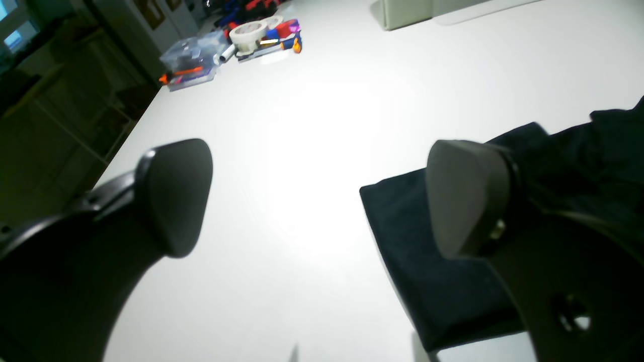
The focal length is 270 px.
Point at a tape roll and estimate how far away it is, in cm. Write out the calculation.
Location: (244, 35)
Opposite edges: (235, 44), (267, 28)
Apparent size = √((267 − 235)² + (44 − 28)²) = 36 px
Actual size ≈ 10.2 cm
Distance = focal length × actual size ÷ apparent size = 270 × 10.2 ÷ 36 = 76.5 cm
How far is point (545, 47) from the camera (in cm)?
42.2
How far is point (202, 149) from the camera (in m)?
0.087
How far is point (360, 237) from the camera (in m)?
0.302
